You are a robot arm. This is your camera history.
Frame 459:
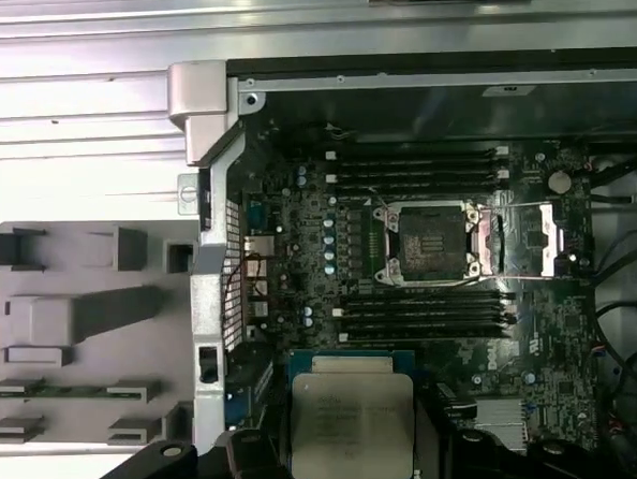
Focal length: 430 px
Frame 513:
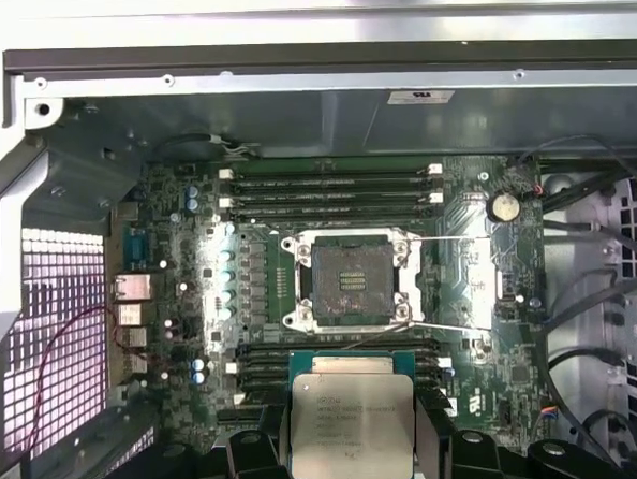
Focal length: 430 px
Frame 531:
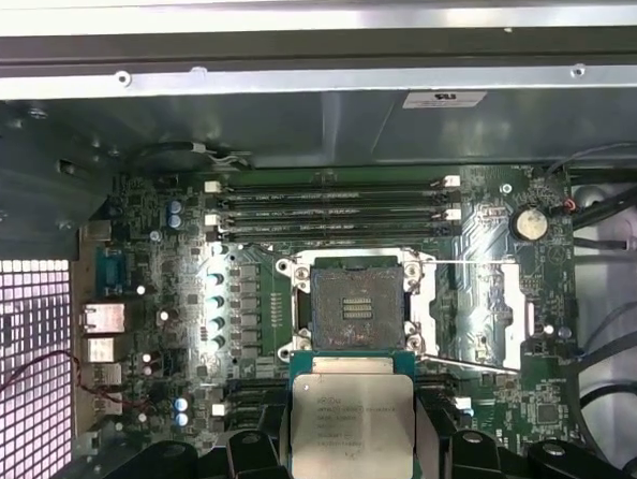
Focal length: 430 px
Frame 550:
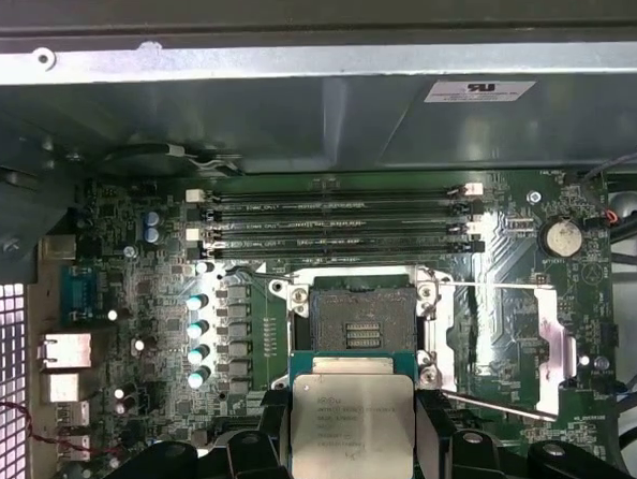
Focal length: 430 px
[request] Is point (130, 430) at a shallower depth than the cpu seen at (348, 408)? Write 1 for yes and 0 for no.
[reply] 0
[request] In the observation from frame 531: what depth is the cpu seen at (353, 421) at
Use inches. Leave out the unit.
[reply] 5.6
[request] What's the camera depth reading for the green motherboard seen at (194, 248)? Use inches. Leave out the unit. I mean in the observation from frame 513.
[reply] 12.4
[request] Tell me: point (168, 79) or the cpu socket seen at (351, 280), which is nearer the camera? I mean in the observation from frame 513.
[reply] point (168, 79)
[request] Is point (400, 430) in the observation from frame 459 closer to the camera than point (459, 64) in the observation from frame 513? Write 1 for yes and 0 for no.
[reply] 1
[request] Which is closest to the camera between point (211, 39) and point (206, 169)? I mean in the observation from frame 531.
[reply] point (211, 39)
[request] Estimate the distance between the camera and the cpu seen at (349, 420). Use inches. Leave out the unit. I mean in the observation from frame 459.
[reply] 5.6
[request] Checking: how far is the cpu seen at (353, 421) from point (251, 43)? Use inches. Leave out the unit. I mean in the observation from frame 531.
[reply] 5.0
